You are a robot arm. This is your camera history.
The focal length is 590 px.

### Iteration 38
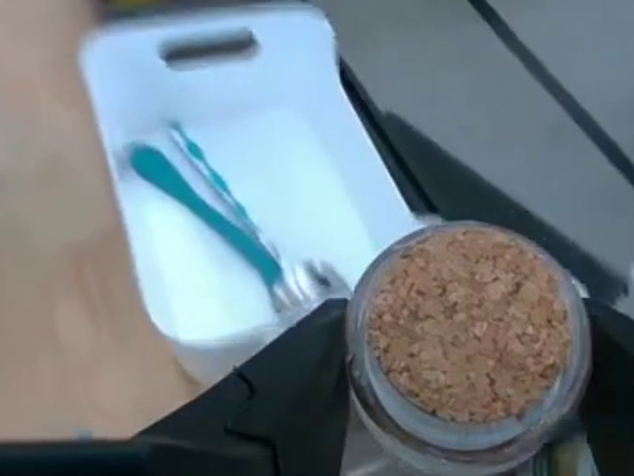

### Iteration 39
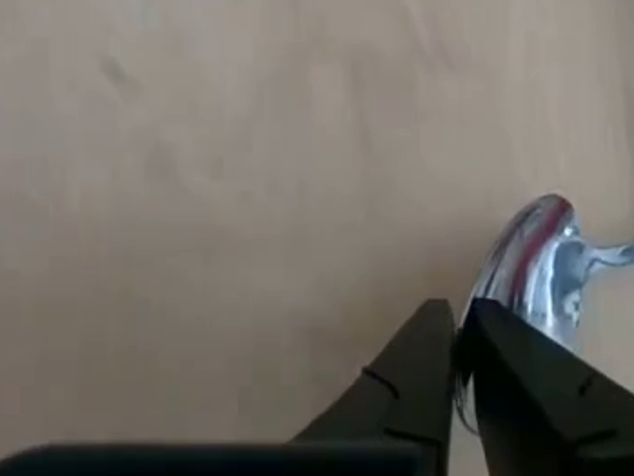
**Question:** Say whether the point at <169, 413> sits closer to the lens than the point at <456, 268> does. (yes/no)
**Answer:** yes

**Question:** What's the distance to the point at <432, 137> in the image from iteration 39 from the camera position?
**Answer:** 0.135 m.

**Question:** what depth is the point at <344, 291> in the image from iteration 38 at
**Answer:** 0.319 m from the camera.

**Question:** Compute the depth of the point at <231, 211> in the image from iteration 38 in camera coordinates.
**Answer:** Its depth is about 0.361 m.

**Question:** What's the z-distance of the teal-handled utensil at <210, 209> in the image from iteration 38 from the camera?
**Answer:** Around 0.363 m.

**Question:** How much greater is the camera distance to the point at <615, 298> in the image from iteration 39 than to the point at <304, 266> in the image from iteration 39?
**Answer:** By about 0.024 m.

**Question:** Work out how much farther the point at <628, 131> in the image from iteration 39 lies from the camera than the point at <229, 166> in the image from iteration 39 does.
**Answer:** Depth difference is 0.033 m.

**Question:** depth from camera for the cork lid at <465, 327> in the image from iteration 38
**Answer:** The depth is 0.085 m.

